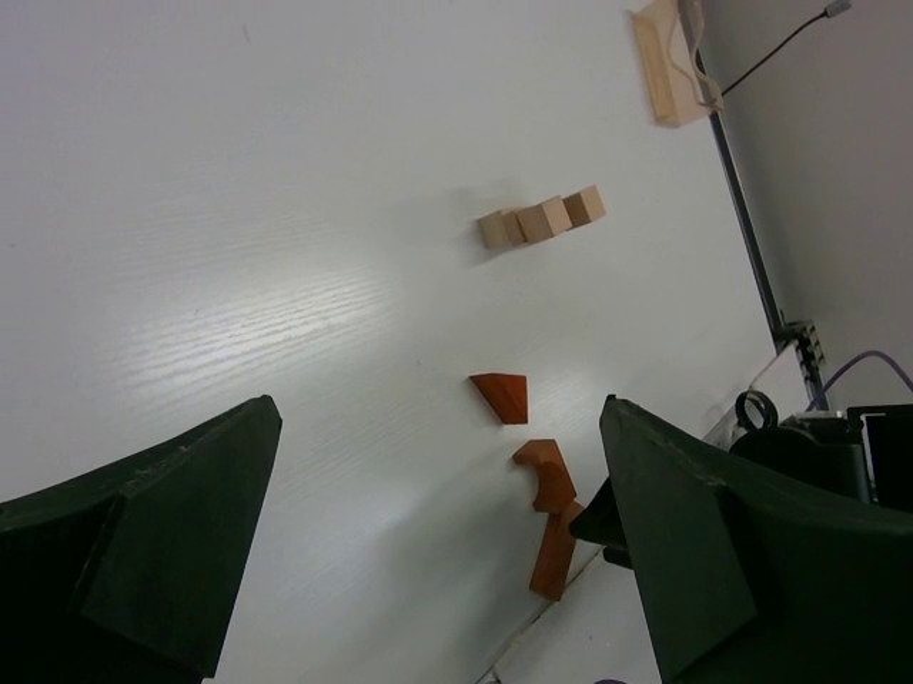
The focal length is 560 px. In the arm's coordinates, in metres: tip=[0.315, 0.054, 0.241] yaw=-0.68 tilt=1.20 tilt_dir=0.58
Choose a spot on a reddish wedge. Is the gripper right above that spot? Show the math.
Reddish wedge: at (502, 398)
Where the gripper would land: (204, 445)
Error right in the picture ≈ 0.235 m
Error up in the picture ≈ 0.043 m
Picture right, in the arm's axes = (cos(yaw), sin(yaw)) = (cos(-0.68), sin(-0.68)) = (0.778, -0.629)
Picture up, in the arm's axes = (-sin(yaw), cos(yaw)) = (0.629, 0.778)
Move = error right · picture right + error up · picture up = 0.235 · (0.778, -0.629) + 0.043 · (0.629, 0.778) = (0.210, -0.114) m
New position = tip + move = (0.315, 0.054) + (0.210, -0.114) = (0.525, -0.060) m
Length of the move = √(0.210² + (-0.114)²) = 0.239 m
Lined up (within 0.02 m)? 0.239 ≥ 0.02, so no
